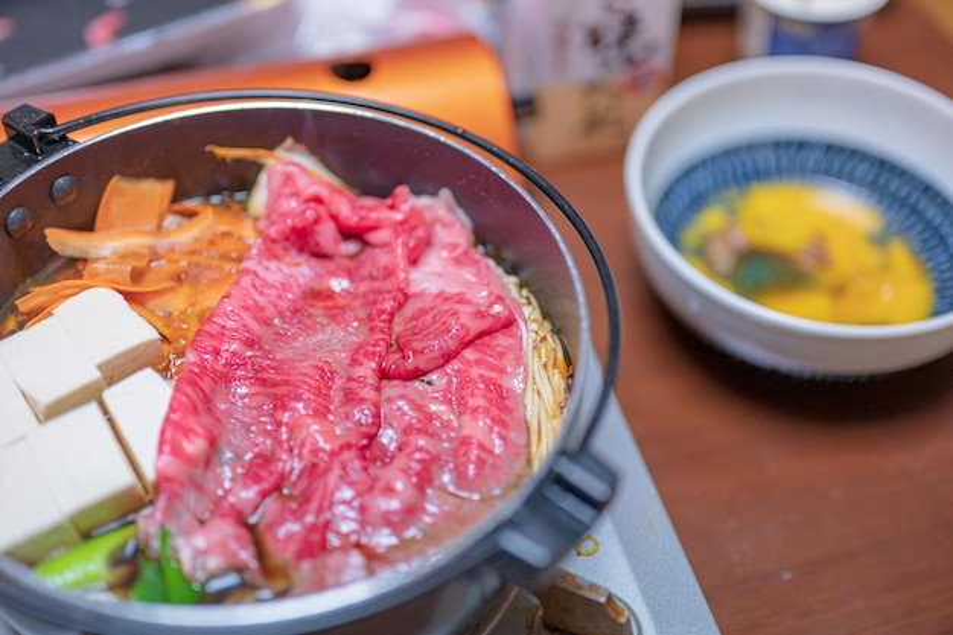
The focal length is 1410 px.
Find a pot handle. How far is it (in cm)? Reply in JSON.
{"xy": [553, 518], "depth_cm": 46.1}
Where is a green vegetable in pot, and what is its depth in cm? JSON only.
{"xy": [86, 561], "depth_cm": 48.8}
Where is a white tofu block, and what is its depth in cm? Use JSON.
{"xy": [87, 468], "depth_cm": 49.4}
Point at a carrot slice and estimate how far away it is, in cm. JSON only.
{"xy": [128, 238], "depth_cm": 60.8}
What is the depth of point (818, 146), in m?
0.807
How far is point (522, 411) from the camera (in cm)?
55.1
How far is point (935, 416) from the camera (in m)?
0.691
